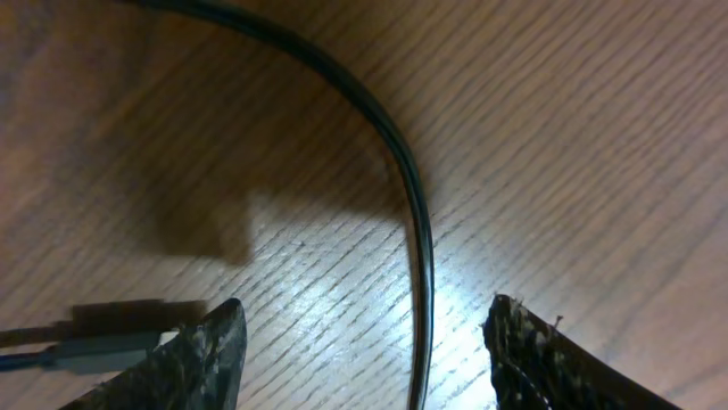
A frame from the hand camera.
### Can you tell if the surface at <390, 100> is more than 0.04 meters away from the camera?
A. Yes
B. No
A

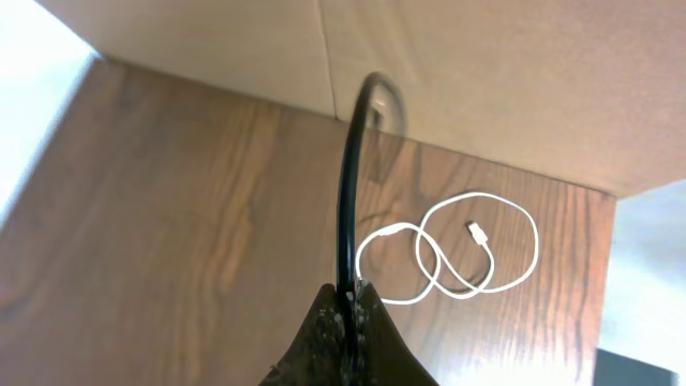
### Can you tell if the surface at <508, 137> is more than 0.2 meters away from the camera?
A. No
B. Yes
B

